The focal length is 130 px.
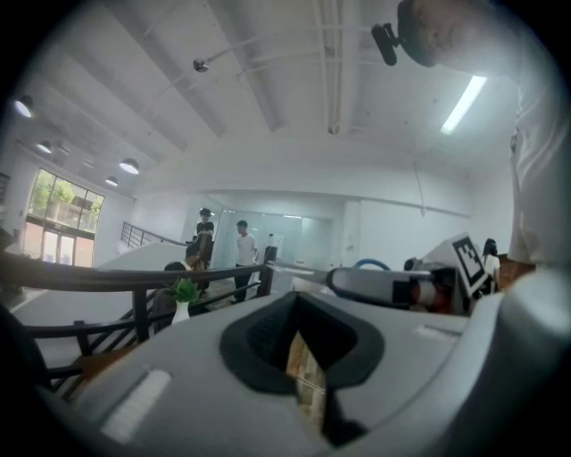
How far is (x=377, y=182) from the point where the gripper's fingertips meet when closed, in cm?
232.3

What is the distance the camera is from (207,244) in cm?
238.1

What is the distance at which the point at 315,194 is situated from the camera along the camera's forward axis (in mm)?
2064

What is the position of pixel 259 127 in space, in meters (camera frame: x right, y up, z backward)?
(-0.751, 2.219, -2.567)

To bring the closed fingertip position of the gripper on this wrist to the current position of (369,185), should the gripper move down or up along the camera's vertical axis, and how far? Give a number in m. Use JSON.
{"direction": "up", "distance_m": 0.690}

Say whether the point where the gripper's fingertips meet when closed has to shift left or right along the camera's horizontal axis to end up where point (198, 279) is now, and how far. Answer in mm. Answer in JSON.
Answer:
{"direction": "left", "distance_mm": 581}

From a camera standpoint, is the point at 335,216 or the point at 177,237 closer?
the point at 177,237

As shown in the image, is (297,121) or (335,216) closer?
(297,121)

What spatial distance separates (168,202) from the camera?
309.0cm

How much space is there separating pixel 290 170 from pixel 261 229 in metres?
2.608

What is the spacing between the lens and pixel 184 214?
2853mm

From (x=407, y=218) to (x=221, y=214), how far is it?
492.3cm

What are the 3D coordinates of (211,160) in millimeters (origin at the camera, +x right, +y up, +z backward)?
(-1947, 1576, -2731)

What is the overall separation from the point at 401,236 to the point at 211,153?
426.9 centimetres

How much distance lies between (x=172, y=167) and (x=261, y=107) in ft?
10.992

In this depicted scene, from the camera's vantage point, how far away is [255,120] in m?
2.413

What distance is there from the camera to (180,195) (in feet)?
9.953

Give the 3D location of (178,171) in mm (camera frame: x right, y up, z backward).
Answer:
(-3188, 1526, -2953)

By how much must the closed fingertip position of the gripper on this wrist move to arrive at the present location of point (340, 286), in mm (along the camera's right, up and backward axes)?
(38, -5, -11)

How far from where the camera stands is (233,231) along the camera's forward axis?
4.501 meters

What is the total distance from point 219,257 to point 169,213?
208.4cm

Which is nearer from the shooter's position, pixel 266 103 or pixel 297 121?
pixel 266 103

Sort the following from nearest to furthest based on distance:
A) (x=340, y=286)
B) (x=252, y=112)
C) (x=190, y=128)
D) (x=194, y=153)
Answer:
(x=340, y=286), (x=252, y=112), (x=190, y=128), (x=194, y=153)

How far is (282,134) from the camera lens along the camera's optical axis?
2.482 metres

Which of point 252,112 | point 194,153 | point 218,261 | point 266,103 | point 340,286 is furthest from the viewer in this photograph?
point 218,261

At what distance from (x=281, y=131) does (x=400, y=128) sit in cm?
230.2

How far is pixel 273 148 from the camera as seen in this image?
242.0 cm
